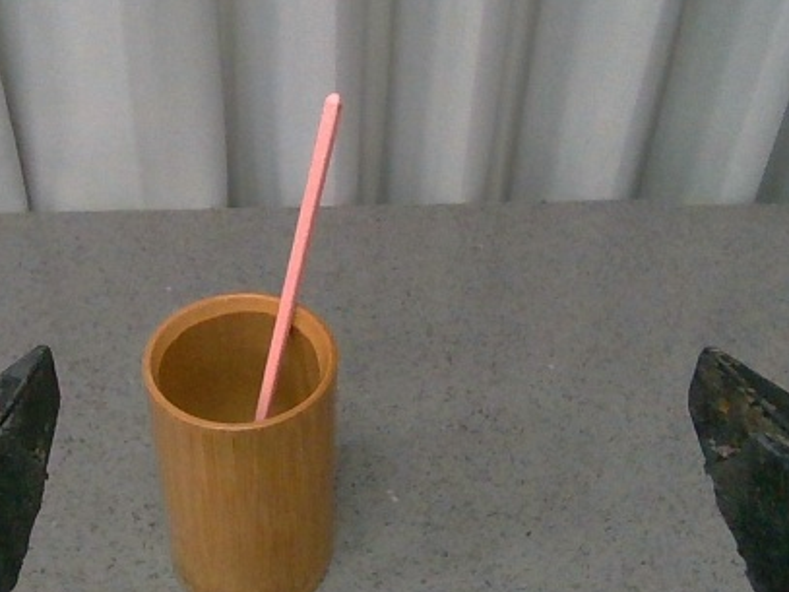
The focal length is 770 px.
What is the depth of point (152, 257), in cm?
59.6
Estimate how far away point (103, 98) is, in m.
0.61
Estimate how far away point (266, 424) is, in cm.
28.9
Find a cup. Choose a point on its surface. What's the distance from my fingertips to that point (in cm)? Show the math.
Where the fingertips would meet: pixel (356, 367), depth ≈ 10.0 cm
Cup: pixel (245, 480), depth ≈ 30.1 cm
Forward = object depth − fingertip depth = 30.1 − 10.0 = 20.1 cm
Right of the fingertips ≈ -2.8 cm
Down from the fingertips ≈ 8.9 cm
Distance = √(forward² + right² + down²) = √(20.1² + (-2.8)² + 8.9²) = 22.2 cm
